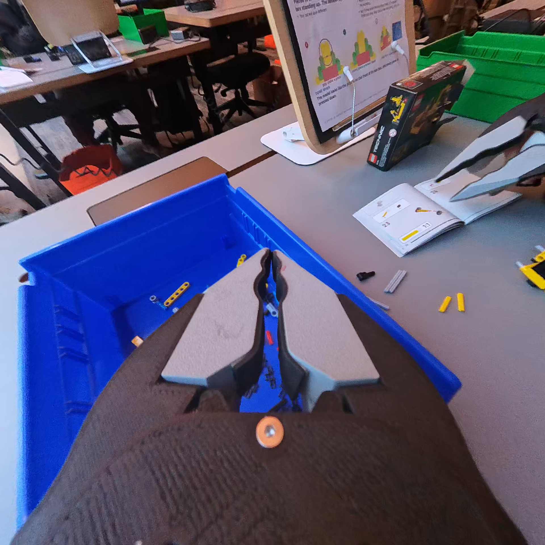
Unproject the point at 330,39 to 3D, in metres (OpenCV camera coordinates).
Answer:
(0.082, -0.331, 0.325)

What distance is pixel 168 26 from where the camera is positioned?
1.53 meters

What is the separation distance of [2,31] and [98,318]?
213.5 centimetres

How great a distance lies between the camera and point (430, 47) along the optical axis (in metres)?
0.53

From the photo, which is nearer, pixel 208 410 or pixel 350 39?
pixel 208 410

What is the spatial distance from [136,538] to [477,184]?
41.1 cm

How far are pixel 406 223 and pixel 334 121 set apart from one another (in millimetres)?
195

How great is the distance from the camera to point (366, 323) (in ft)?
0.27

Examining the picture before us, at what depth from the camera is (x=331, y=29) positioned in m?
0.32

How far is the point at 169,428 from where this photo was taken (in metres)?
0.05

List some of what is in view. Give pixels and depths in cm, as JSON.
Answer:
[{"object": "grey table", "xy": [486, 368], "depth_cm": 22.0}, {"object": "blue bin", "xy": [141, 241], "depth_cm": 25.7}, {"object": "printed sheet", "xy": [348, 59], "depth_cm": 35.2}, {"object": "yellow holed beam", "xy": [176, 294], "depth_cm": 29.2}, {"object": "grey rod", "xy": [394, 280], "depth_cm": 28.1}, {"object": "black pin", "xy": [365, 275], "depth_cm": 28.6}]

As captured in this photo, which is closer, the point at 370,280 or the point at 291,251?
the point at 291,251

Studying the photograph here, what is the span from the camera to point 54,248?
0.699ft

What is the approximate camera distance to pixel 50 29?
98.6 cm

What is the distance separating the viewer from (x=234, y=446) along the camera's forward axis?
4.7cm

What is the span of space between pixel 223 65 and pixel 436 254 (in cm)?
248.1

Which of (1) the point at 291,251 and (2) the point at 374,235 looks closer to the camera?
(1) the point at 291,251

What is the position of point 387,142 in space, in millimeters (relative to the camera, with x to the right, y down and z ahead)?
(195, -220, 386)
